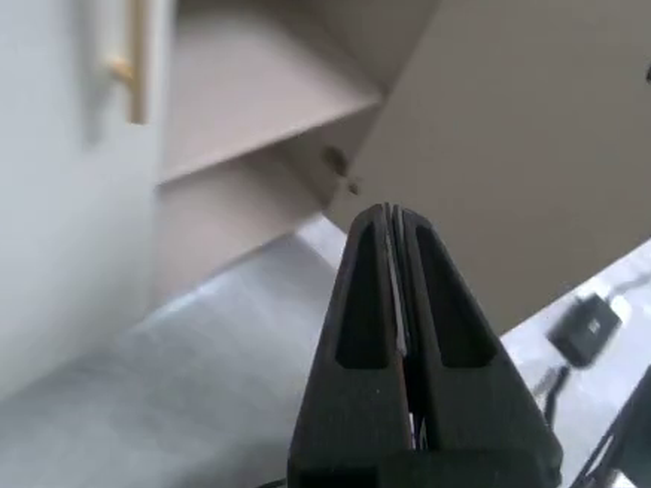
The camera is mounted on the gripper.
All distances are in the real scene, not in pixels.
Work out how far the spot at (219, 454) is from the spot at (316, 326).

11.0 in

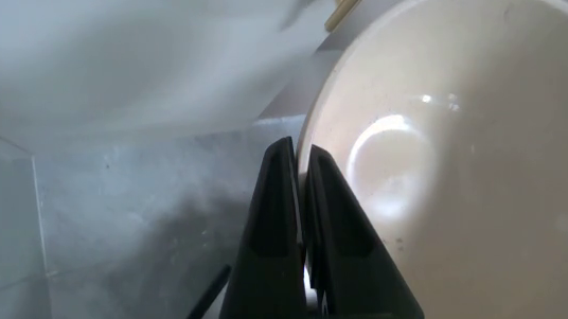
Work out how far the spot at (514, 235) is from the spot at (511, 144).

2.0 in

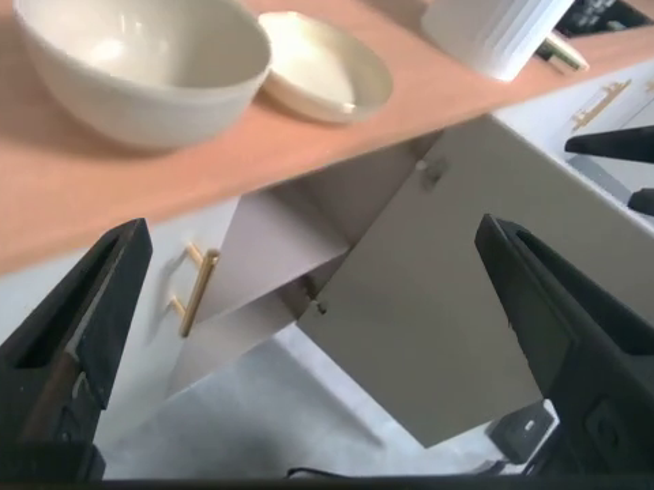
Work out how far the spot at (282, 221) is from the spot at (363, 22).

13.0 in

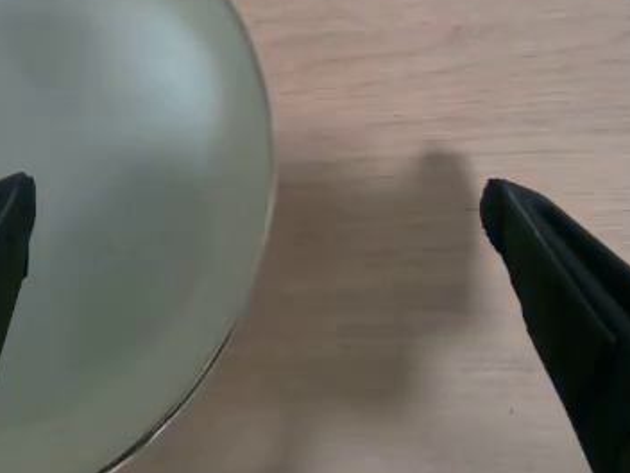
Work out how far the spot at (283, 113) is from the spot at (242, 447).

3.2 in

